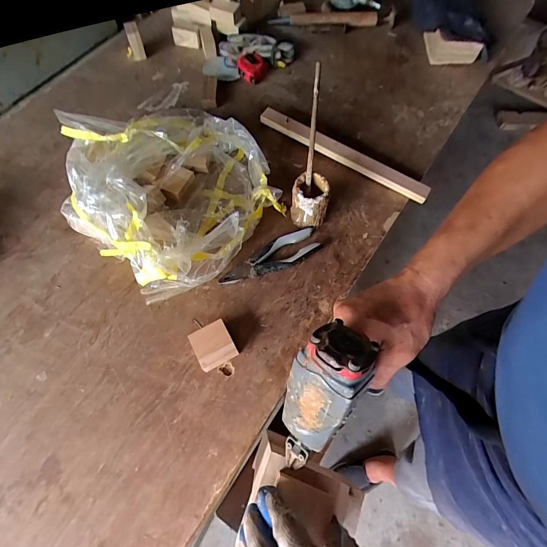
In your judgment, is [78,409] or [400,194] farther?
[400,194]

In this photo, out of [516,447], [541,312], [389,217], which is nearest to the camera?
[541,312]

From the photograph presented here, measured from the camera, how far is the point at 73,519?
1.476ft

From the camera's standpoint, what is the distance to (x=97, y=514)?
452 millimetres

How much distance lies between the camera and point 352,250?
2.050 feet

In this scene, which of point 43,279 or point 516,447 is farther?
point 43,279

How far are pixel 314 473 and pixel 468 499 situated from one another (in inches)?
12.01

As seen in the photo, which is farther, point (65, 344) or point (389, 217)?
point (389, 217)

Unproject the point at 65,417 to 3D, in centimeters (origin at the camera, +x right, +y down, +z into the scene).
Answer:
(-31.4, 21.8, 50.2)

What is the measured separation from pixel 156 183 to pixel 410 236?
3.490 ft

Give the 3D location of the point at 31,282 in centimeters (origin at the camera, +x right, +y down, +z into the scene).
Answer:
(-42.4, 1.6, 58.2)

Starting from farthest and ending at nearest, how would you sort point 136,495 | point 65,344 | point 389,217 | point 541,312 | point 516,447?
point 389,217
point 65,344
point 136,495
point 516,447
point 541,312

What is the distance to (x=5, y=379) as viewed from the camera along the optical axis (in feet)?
1.707

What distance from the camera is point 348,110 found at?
741 mm

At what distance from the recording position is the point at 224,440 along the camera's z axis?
0.493 meters

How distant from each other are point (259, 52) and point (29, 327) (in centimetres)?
72.5

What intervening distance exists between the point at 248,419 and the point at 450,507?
1.265 ft

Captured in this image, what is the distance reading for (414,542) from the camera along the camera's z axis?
3.386 ft

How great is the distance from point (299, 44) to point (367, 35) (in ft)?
0.539

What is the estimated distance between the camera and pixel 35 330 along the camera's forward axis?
1.818ft

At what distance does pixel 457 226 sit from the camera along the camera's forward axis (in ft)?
1.105

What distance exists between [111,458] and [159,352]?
0.523 ft

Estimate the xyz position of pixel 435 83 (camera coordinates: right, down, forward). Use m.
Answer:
(0.366, -0.430, 0.752)
